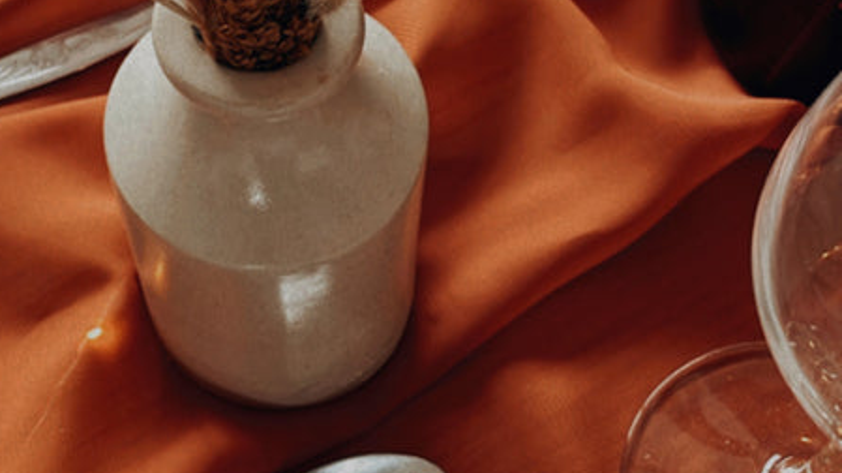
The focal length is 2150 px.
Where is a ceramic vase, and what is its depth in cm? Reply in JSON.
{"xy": [274, 203], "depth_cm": 43.9}
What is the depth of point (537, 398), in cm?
51.4
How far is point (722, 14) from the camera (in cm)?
55.5
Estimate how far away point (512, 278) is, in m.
0.519
